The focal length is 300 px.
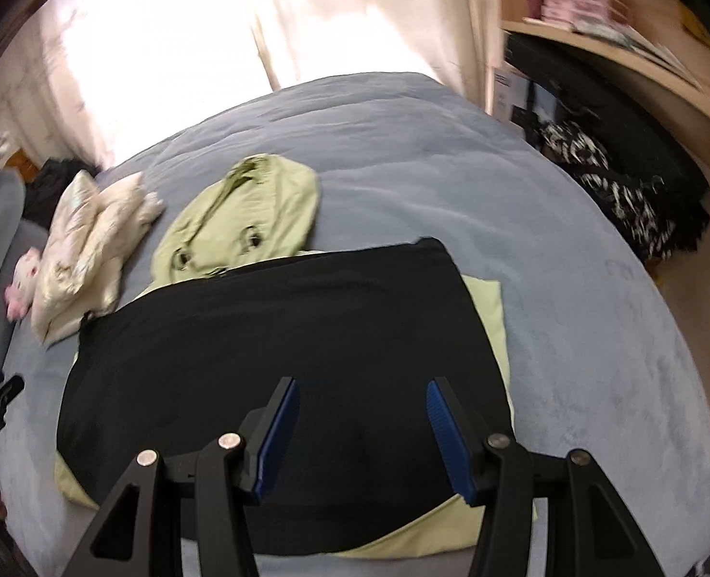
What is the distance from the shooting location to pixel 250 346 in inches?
10.26

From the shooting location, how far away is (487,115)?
20.51 inches

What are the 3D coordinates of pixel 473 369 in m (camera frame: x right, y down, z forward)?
(0.091, 0.062, 0.206)

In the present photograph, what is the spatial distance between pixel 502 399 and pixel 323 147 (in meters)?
0.492

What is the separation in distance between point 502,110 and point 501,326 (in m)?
1.057

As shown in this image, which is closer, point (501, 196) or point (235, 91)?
point (501, 196)

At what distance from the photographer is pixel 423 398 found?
203mm

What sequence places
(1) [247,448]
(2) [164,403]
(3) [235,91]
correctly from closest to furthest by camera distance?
1. (1) [247,448]
2. (2) [164,403]
3. (3) [235,91]

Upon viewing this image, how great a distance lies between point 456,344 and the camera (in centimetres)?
22.3

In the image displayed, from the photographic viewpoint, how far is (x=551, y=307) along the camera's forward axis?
238mm

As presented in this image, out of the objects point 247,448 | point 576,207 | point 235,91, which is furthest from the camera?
point 235,91

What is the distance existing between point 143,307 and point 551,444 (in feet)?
1.531

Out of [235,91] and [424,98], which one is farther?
[235,91]

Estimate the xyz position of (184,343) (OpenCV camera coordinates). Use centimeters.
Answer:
(-18.3, 5.6, 27.2)

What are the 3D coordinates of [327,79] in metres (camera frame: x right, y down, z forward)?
(-0.104, -0.744, 0.847)

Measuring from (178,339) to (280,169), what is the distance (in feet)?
1.040

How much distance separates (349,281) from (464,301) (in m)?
0.111

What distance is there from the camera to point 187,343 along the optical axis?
272 mm

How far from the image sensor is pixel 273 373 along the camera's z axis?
242mm

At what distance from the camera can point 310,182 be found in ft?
1.372

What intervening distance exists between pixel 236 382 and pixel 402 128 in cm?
51.2

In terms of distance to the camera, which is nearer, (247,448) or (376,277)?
(247,448)

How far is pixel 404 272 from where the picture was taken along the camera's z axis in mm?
282
